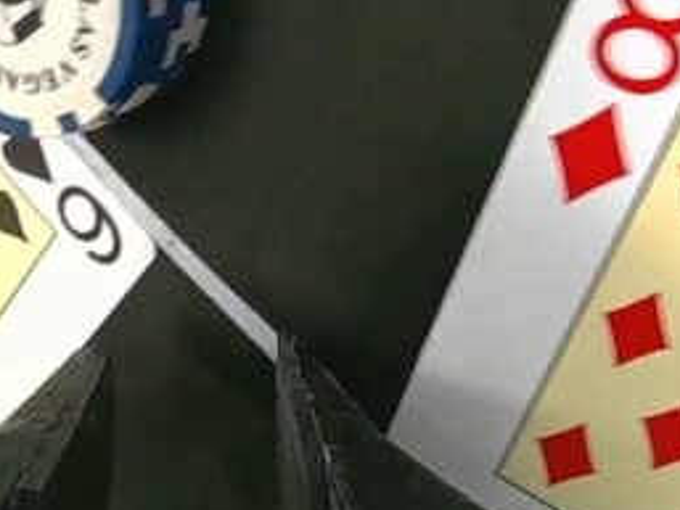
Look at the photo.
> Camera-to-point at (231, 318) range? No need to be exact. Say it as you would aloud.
Six inches
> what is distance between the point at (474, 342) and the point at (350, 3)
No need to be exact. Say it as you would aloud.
Two inches
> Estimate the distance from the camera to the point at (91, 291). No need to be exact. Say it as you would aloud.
Seven inches
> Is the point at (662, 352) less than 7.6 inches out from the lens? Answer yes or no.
Yes
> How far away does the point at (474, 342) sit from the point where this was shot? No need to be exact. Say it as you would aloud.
Five inches
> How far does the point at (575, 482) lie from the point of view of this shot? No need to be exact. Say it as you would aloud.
Five inches
